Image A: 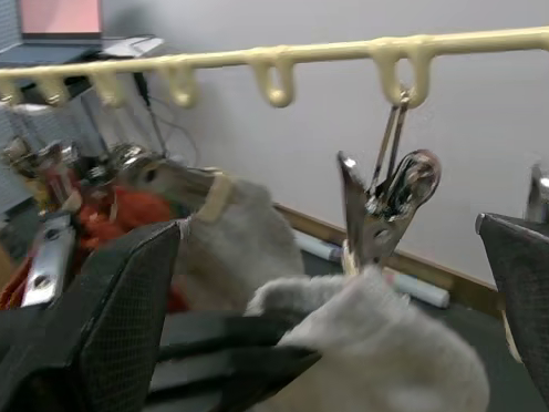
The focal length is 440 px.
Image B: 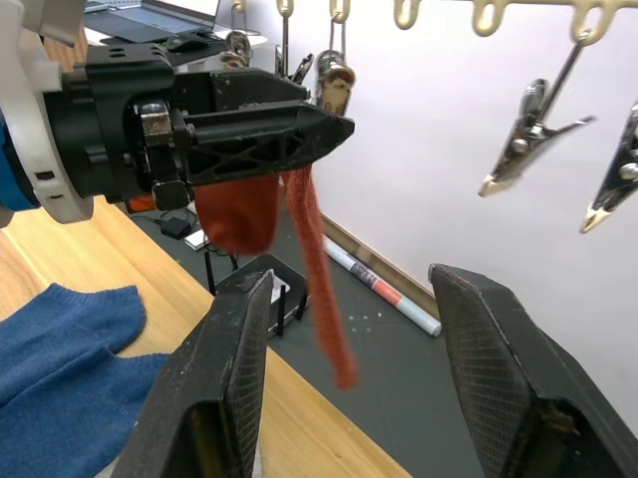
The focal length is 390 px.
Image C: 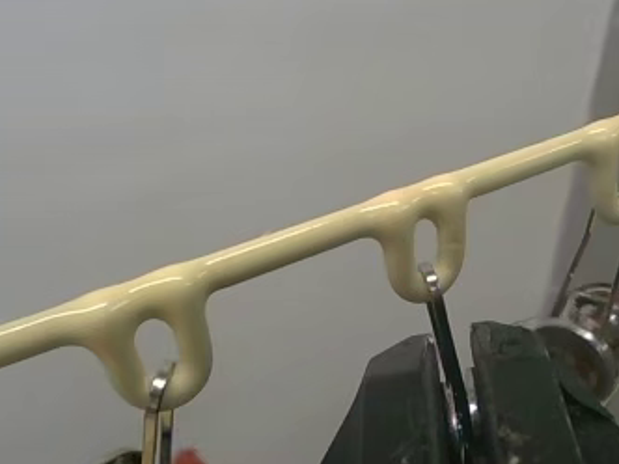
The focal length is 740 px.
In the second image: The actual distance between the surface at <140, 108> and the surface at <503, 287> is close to 126 millimetres.
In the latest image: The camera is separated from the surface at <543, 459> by 67 millimetres.
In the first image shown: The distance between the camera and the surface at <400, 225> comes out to 194 millimetres.
